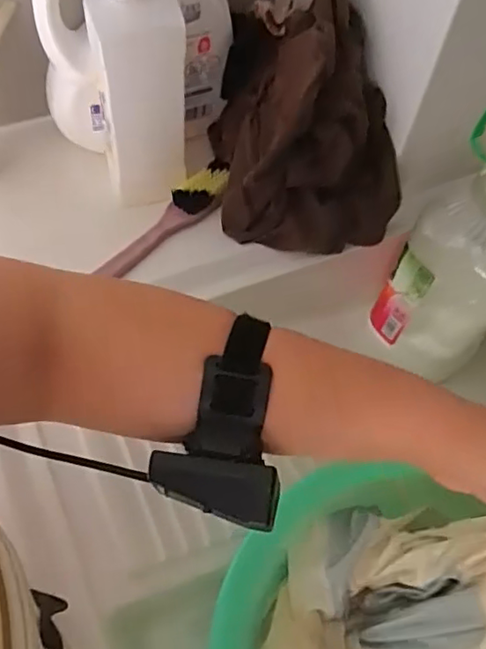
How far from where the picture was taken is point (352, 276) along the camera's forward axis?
2.099ft

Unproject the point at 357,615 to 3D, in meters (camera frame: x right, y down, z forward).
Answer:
(0.095, 0.247, 0.516)

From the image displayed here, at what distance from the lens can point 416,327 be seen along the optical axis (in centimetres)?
63.1

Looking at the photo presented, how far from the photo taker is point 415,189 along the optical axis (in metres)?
0.668

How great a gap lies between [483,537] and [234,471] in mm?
182

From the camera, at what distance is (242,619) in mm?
460

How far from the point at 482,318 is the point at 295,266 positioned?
7.36 inches

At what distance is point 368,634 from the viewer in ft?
1.550

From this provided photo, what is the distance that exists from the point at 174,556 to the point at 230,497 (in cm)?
19.8

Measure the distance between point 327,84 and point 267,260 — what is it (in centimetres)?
17.9

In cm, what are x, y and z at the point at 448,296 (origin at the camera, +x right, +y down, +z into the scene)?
(19.5, -2.8, 59.0)

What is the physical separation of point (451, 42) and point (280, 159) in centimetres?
17.6

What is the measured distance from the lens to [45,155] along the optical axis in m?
0.639

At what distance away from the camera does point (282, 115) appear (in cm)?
56.6

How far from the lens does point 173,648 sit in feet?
1.995

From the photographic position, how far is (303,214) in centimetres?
60.6

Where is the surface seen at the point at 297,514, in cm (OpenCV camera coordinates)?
(4.2, 15.6, 49.2)

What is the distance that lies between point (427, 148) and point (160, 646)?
587mm
